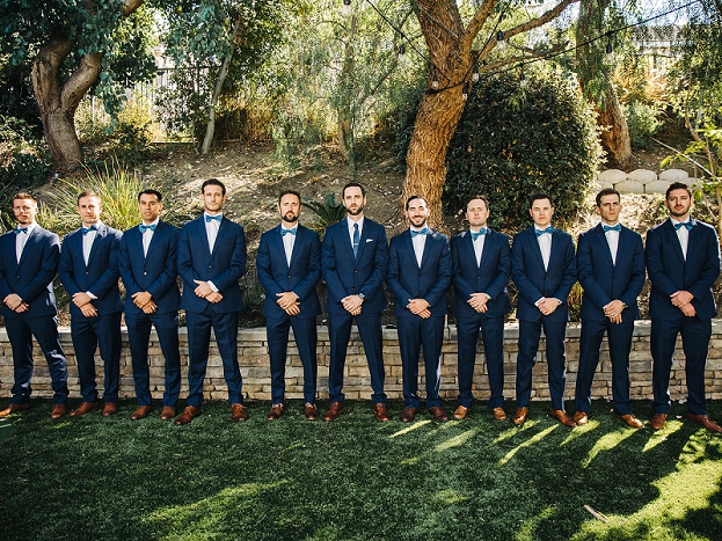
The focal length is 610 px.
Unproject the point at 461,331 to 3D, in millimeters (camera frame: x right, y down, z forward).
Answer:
(796, 485, 4777)

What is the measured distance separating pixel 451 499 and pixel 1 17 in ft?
25.8

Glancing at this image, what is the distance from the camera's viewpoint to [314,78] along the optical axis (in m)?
7.43

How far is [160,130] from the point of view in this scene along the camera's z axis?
10.4 meters

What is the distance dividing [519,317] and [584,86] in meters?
2.76

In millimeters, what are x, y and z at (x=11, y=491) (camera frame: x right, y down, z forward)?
(-2160, 1366, 3738)

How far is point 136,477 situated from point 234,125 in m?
6.72

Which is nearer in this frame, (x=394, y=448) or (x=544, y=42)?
(x=394, y=448)

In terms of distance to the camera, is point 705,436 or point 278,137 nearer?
point 705,436

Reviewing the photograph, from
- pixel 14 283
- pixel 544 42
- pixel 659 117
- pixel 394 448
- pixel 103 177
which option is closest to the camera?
pixel 394 448

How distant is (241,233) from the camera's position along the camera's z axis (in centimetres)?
491

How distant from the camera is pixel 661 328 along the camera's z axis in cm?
461

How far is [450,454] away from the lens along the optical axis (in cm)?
415

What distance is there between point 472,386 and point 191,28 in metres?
5.21

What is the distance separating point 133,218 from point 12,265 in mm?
1576

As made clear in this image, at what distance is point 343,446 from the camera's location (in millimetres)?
4305

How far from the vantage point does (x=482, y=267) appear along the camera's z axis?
186 inches

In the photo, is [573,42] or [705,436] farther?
[573,42]

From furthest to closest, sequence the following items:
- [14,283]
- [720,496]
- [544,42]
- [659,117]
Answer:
[659,117]
[544,42]
[14,283]
[720,496]

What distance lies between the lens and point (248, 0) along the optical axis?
27.2 feet

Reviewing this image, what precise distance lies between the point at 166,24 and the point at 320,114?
3199mm

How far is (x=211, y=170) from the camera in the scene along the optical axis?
8.56 meters

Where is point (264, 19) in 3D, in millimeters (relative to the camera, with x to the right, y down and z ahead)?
(-1455, -3804, 9158)
